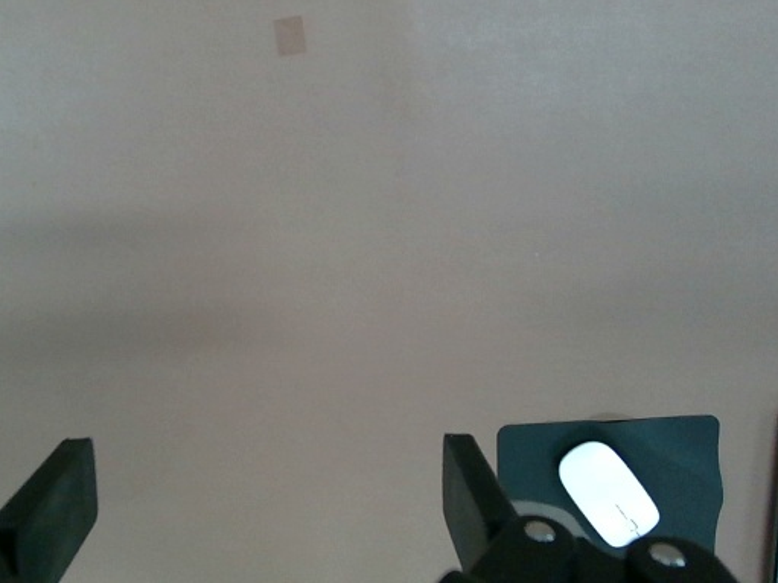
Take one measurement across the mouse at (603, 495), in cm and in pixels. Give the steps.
Physical size ≈ 5.7 cm
Opposite edges: (582, 511), (632, 474)
Size in pixels = sqrt((632 - 582)^2 + (511 - 474)^2) = 62 px
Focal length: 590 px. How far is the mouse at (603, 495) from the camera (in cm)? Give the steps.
Depth = focal length * physical size / size in pixels = 590 * 5.7 / 62 = 54.2 cm
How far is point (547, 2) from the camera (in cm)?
48.0
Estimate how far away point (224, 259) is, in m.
0.516
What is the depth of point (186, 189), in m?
0.507
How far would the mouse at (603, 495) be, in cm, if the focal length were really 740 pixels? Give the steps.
Depth = focal length * physical size / size in pixels = 740 * 5.7 / 62 = 68.0 cm
